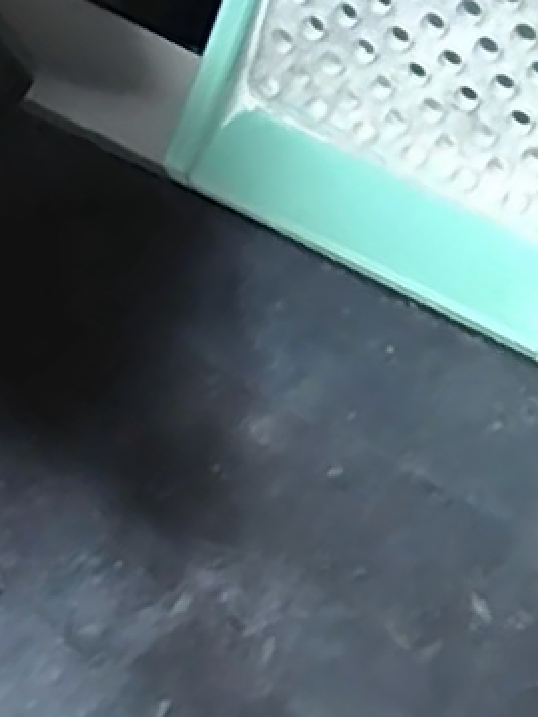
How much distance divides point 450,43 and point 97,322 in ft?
0.240

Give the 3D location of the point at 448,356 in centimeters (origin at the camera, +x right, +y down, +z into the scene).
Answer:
(2.9, 0.0, 19.5)

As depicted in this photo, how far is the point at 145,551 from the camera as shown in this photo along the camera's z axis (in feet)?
0.635

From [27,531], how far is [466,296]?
80 millimetres

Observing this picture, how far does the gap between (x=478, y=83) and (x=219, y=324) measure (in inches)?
2.27

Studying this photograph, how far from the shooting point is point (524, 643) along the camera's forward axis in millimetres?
186

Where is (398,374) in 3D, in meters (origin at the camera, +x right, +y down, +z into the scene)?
(0.021, 0.002, 0.195)

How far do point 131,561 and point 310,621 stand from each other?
2.9 centimetres

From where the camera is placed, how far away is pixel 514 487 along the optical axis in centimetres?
19.1

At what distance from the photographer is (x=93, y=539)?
0.195 metres

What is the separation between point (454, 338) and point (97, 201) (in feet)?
0.207

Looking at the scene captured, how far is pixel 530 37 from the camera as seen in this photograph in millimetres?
173

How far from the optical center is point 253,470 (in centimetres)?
19.5

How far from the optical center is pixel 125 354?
0.652 feet

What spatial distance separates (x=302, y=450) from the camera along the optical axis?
19.5 cm

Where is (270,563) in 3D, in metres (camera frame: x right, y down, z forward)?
(0.000, 0.031, 0.192)

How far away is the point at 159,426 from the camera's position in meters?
0.197
